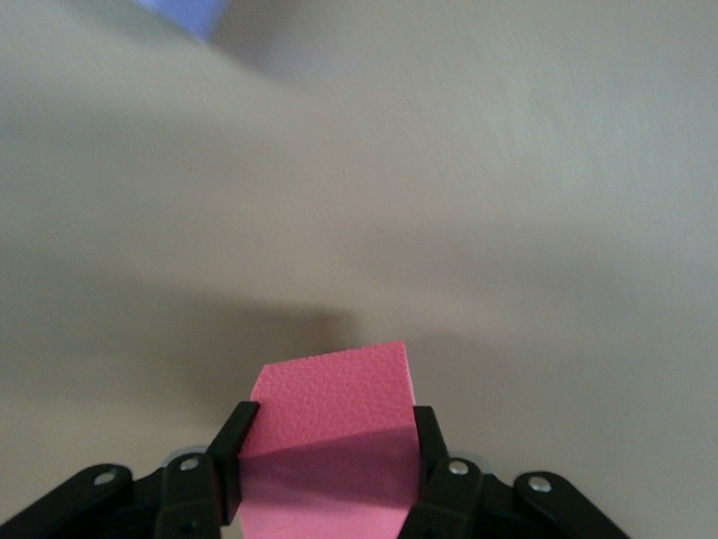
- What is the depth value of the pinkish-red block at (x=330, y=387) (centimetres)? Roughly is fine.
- 15 centimetres
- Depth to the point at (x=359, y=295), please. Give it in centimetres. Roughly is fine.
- 21 centimetres
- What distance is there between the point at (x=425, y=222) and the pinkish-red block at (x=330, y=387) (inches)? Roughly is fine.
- 4 inches
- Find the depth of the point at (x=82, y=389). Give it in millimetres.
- 222 millimetres
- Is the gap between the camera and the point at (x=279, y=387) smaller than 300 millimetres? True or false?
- true
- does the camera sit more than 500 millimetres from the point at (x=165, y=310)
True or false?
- false
